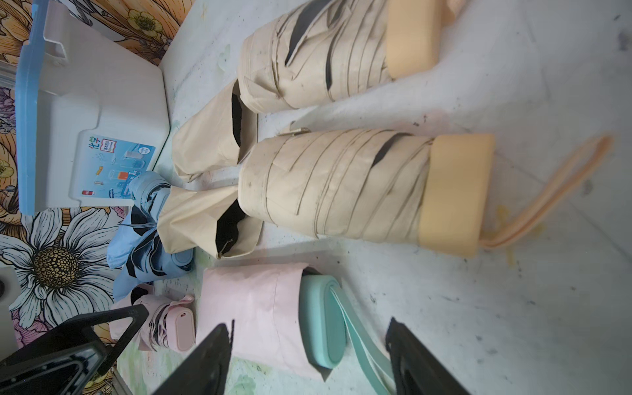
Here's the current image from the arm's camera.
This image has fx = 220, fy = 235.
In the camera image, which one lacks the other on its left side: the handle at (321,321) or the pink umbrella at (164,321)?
the pink umbrella
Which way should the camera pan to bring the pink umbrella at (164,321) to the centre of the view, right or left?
left
